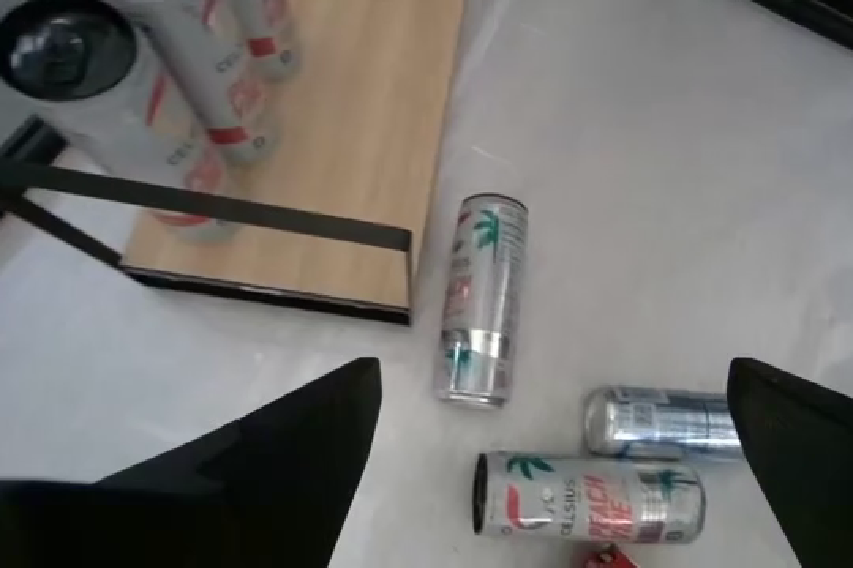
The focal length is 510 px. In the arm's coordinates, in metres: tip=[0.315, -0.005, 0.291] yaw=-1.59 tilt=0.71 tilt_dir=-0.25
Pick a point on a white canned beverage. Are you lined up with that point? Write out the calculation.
White canned beverage: pixel (93, 79)
Where the gripper would land if lowered straight down: (443, 443)
Gap right in the image: about -0.170 m
Gap up in the image: about 0.138 m
Image right, in the arm's axes = (cos(yaw), sin(yaw)) = (cos(-1.59), sin(-1.59)) = (-0.019, -1.000)
Image up, in the arm's axes = (-sin(yaw), cos(yaw)) = (1.000, -0.019)
Move = gap right * image right + gap up * image up = -0.170 * (-0.019, -1.000) + 0.138 * (1.000, -0.019) = (0.141, 0.167) m
Target = tip + move = (0.315, -0.005) + (0.141, 0.167) = (0.456, 0.162) m
Distance to move = sqrt(0.141^2 + 0.167^2) = 0.219 m
Lined up (within 0.02 m)? 0.219 >= 0.02, so no
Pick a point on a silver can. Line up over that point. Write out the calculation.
Silver can: pixel (645, 423)
Where the gripper would land if lowered straight down: (443, 443)
Gap right in the image: about 0.140 m
Gap up in the image: about 0.013 m
Image right, in the arm's axes = (cos(yaw), sin(yaw)) = (cos(-1.59), sin(-1.59)) = (-0.019, -1.000)
Image up, in the arm's axes = (-sin(yaw), cos(yaw)) = (1.000, -0.019)
Move = gap right * image right + gap up * image up = 0.140 * (-0.019, -1.000) + 0.013 * (1.000, -0.019) = (0.010, -0.140) m
Target = tip + move = (0.315, -0.005) + (0.010, -0.140) = (0.325, -0.145) m
Distance to move = sqrt(0.010^2 + (-0.140)^2) = 0.140 m
Lined up before moving (within 0.02 m)? 0.140 >= 0.02, so no
